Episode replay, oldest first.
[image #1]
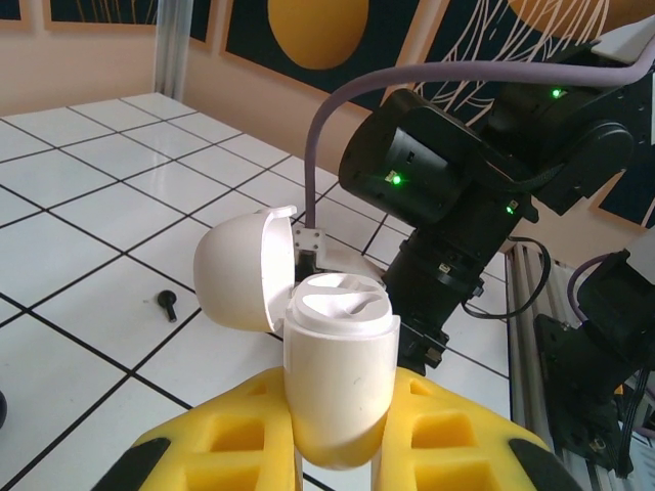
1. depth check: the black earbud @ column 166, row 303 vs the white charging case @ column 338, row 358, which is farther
black earbud
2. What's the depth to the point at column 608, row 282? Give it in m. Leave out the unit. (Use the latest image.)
0.384
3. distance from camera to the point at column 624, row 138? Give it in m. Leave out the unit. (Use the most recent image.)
0.215
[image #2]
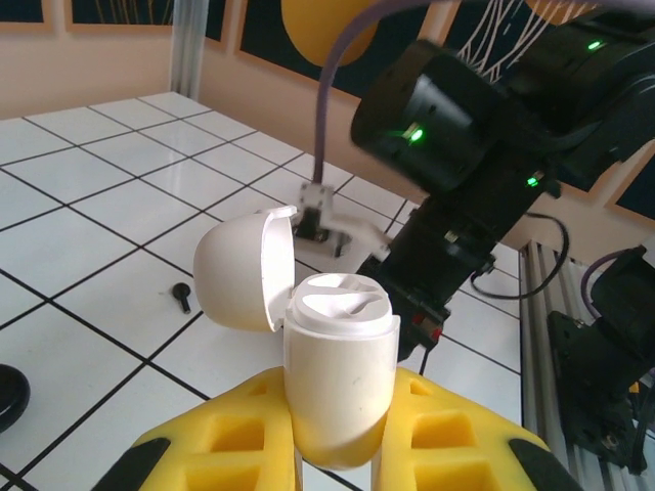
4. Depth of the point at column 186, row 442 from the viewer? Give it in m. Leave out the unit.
0.063
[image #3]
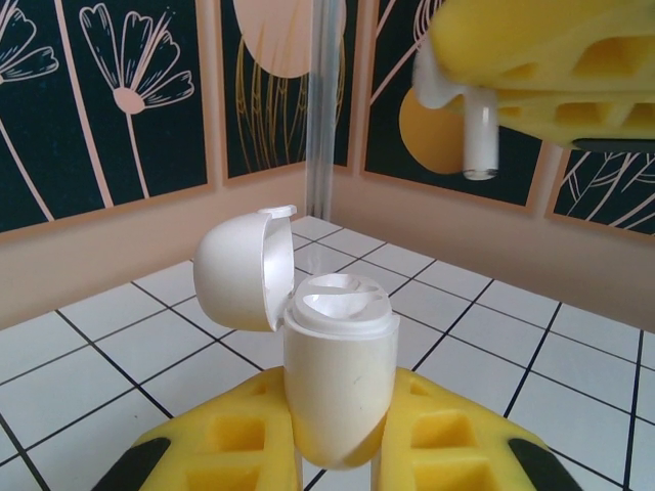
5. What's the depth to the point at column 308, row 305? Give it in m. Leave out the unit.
0.073
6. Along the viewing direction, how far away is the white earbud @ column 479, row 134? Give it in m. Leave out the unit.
0.083
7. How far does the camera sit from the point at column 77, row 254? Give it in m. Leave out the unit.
0.528
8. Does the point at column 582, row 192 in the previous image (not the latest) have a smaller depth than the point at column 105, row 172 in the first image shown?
Nope.
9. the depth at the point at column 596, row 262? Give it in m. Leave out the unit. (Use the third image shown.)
0.614
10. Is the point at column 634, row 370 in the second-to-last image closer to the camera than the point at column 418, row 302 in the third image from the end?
Nope.
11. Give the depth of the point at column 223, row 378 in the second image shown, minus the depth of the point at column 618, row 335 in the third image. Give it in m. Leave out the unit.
-0.213
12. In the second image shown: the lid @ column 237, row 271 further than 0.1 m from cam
Nope.
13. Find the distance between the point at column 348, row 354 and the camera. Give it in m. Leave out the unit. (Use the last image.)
0.065
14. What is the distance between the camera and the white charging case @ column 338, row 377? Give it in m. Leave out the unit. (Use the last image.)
0.066
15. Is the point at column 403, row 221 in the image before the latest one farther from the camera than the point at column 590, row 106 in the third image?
Yep.
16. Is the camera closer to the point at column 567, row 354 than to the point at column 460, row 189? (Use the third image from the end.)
Nope.
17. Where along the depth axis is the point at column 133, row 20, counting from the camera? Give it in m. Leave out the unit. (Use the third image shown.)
0.502
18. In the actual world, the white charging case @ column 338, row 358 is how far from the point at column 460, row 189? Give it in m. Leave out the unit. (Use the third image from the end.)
0.203
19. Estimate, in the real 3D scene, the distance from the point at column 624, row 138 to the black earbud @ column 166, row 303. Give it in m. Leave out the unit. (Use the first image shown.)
0.347
